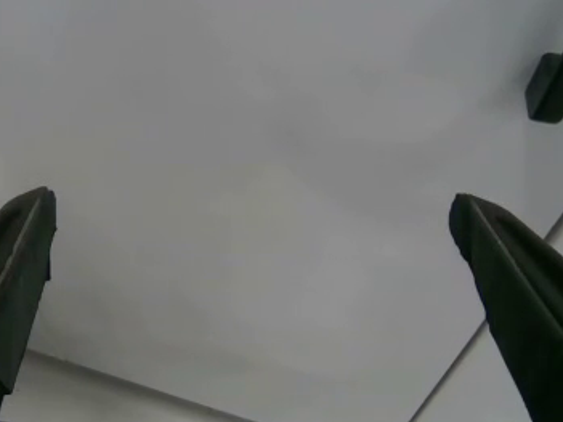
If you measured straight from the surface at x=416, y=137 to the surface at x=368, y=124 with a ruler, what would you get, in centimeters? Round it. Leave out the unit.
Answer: 2
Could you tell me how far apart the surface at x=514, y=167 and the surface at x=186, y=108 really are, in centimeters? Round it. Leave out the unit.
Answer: 17
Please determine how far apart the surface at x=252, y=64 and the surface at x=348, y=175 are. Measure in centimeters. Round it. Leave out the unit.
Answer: 8
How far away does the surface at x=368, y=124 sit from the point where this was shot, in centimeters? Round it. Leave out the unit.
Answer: 26
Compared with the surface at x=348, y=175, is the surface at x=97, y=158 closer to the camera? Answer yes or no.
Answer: No
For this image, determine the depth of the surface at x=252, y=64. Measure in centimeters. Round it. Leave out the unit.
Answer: 25
